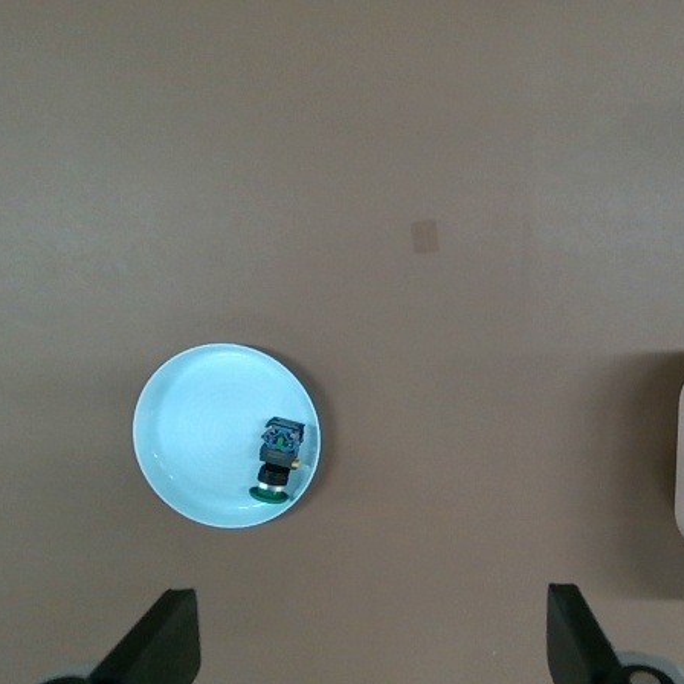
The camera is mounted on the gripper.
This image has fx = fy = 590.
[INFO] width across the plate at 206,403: 183 mm
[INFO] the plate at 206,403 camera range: 583 mm
